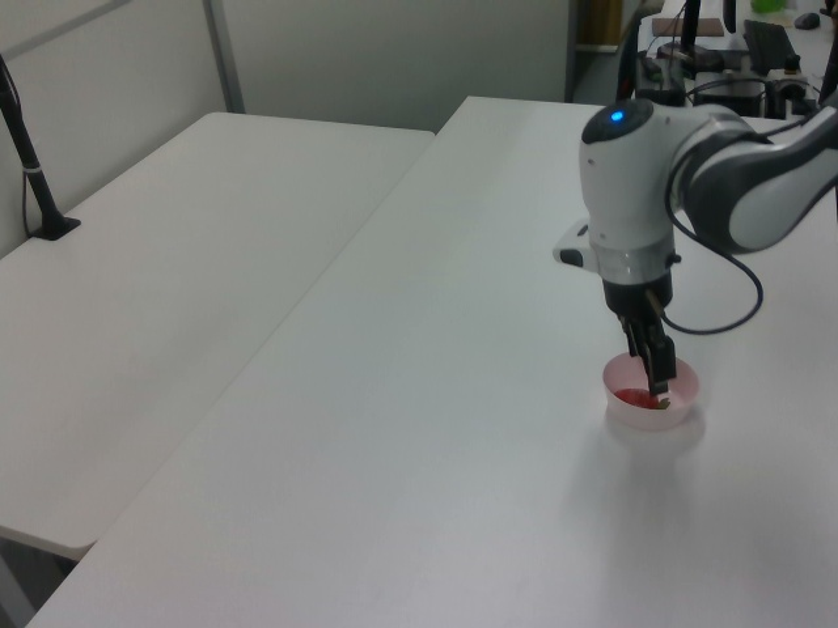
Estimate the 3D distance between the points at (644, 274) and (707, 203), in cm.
13.4
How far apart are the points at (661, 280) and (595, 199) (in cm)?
13.1
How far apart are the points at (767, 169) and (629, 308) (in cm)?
23.0
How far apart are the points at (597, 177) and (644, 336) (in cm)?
21.3
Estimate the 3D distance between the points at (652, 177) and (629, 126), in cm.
5.7
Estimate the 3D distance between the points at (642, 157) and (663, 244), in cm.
10.9
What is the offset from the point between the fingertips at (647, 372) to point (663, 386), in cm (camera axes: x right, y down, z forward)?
0.4, 1.3, -5.0
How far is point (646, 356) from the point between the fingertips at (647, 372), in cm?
7.4
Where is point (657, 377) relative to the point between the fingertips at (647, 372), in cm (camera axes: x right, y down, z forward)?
-1.1, 0.0, -8.2
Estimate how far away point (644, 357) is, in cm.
92.0
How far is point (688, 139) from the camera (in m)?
0.78
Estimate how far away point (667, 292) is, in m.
0.88
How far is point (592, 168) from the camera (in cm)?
77.9
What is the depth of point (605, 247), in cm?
83.4
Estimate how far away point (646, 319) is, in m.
0.89
